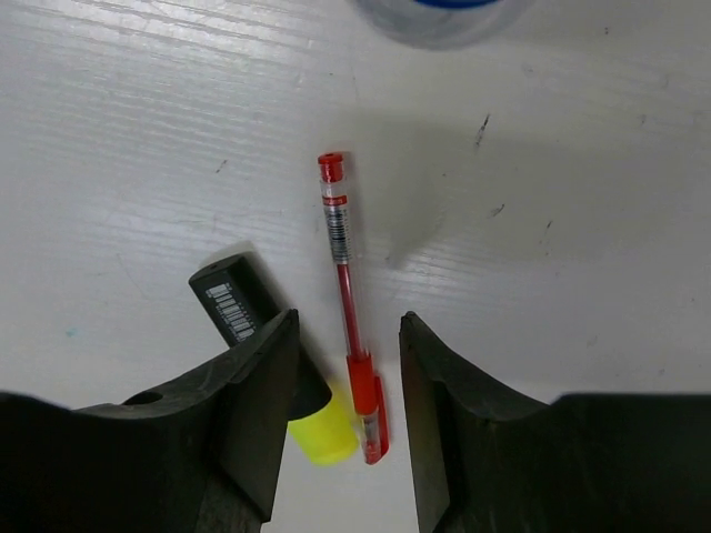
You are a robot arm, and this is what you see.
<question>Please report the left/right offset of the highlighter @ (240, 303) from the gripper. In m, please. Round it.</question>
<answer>Looks like 0.04 m to the left.</answer>
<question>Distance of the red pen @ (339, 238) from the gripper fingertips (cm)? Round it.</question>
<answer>Looks like 3 cm.</answer>
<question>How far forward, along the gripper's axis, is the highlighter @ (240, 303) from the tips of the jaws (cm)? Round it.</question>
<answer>Around 1 cm to go.</answer>
